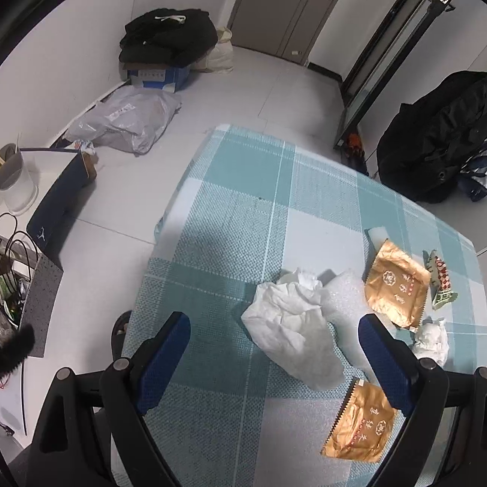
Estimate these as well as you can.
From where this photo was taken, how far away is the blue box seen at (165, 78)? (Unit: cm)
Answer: Depth: 77.9 cm.
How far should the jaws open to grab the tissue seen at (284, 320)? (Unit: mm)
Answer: About 41 mm across.
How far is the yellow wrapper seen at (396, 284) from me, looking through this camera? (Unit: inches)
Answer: Looks like 6.7 in.
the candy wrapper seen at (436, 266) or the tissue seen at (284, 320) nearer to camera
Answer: Closer: the tissue
